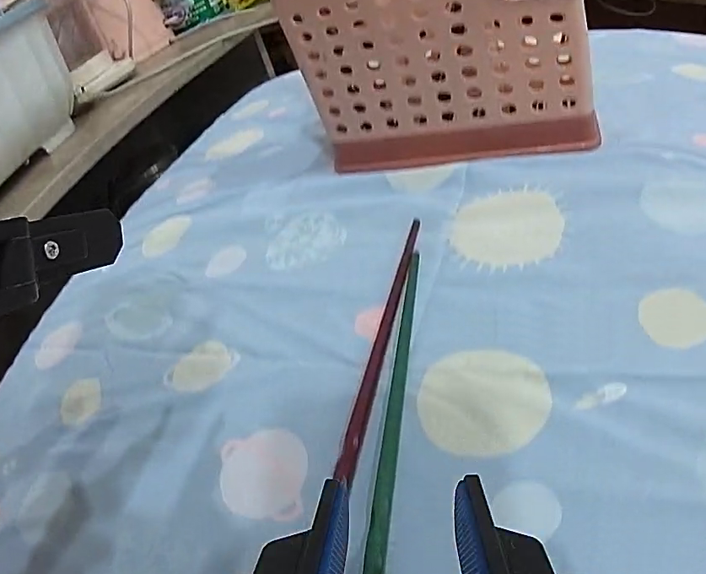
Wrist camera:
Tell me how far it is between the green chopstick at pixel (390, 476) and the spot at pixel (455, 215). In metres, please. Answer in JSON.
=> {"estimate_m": 0.158}
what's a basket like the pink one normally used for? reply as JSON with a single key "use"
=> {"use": "holding and storing small items"}
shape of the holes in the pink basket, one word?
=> Round
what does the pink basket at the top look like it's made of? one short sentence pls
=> It looks like it's made of plastic.
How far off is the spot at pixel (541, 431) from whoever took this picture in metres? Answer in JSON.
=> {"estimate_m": 0.179}
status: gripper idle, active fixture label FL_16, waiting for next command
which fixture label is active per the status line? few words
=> Fixture label FL_16
